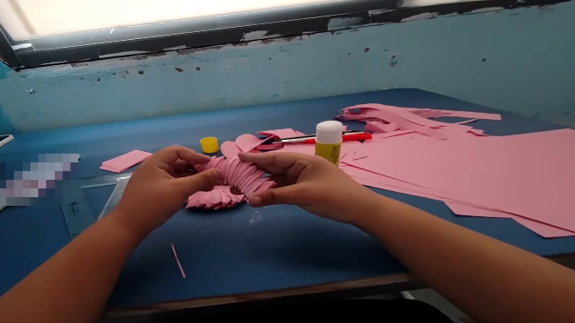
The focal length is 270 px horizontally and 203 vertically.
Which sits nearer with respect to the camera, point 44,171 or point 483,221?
point 483,221

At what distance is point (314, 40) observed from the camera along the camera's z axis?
70.6 centimetres

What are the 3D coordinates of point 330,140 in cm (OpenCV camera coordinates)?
(4.6, -3.2, 32.7)

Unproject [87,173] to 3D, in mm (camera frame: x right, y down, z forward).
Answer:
(-342, 29, 409)

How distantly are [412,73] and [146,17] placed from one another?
0.735 metres

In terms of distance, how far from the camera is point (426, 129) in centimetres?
52.6

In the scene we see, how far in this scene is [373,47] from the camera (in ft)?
2.514

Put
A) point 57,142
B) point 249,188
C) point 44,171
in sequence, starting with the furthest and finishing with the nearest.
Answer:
point 57,142 > point 44,171 > point 249,188

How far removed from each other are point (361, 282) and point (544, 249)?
162 millimetres

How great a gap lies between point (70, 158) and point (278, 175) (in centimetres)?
43.0

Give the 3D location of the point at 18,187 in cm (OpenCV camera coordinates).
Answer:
(-44.9, 6.1, 37.5)

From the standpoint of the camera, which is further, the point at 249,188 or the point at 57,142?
the point at 57,142

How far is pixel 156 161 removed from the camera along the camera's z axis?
23.4cm

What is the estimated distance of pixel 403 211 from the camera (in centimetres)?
23.8

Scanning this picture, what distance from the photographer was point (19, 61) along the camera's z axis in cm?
53.4

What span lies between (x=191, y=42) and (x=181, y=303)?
0.693m

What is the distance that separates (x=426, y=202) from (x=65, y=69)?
0.832 m

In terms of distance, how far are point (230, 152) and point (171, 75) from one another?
40.5 centimetres

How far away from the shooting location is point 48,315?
16.6 centimetres

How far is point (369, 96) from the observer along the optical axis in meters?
0.887

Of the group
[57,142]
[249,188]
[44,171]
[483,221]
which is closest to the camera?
[249,188]

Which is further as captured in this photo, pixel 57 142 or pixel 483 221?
pixel 57 142

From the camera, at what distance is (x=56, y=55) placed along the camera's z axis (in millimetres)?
551
